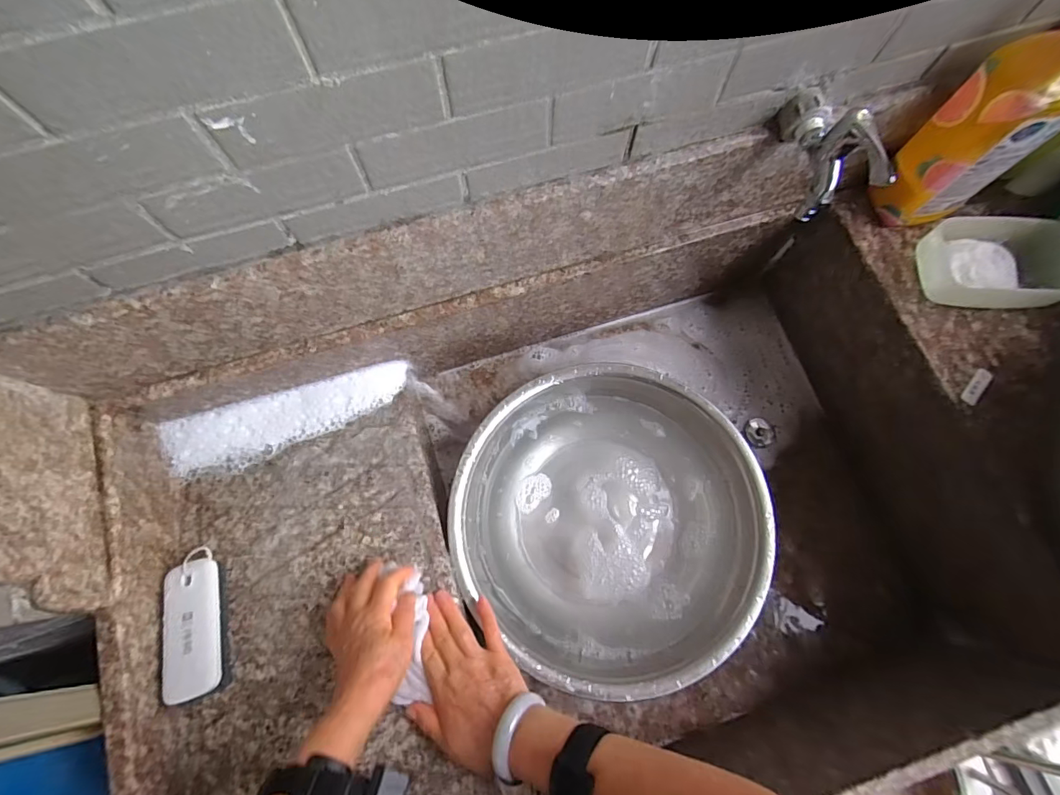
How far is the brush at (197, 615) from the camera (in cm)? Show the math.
Edges: (193, 549), (193, 701)
True size across the view ≈ 15.7 cm
Size in pixels = 701 - 549 = 152 px
Focal length ≈ 480 px
Distance = focal length * true size / size in pixels = 480 * 15.7 / 152 = 49.6 cm
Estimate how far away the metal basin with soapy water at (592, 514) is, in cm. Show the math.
Edges: (612, 364), (612, 703)
True size across the view ≈ 43.1 cm
Size in pixels = 703 - 364 = 339 px
Distance = focal length * true size / size in pixels = 480 * 43.1 / 339 = 61.0 cm
